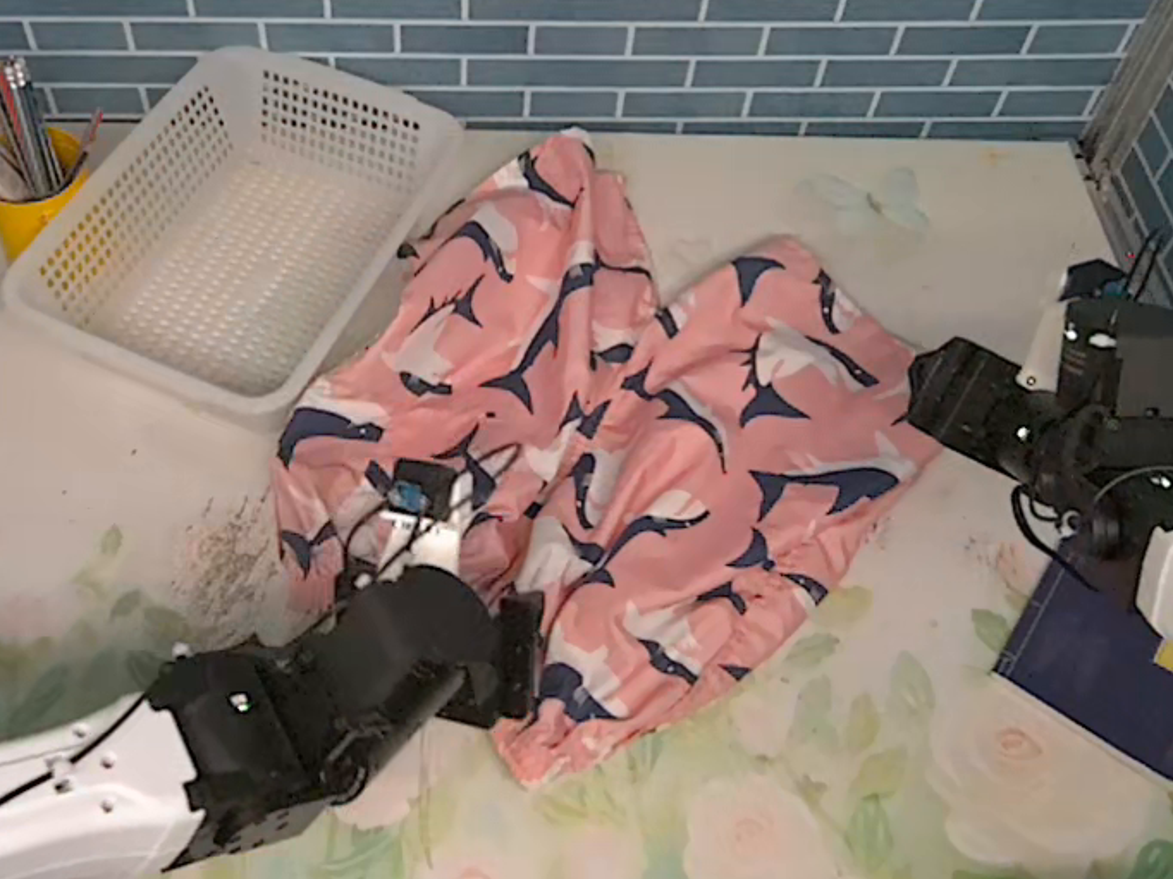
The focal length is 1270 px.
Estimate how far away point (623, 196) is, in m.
1.159
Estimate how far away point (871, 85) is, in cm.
122.2
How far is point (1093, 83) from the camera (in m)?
1.226
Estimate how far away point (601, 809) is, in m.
0.845
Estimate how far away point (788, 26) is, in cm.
116.4
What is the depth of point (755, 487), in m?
0.969
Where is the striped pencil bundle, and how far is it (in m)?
(36, 160), 1.069 m
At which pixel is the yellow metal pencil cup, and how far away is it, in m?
(16, 221), 1.054 m
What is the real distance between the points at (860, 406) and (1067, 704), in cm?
25.7
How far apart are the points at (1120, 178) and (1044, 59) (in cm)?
17.8
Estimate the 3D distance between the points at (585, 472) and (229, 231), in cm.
40.4
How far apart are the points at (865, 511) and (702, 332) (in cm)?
20.0
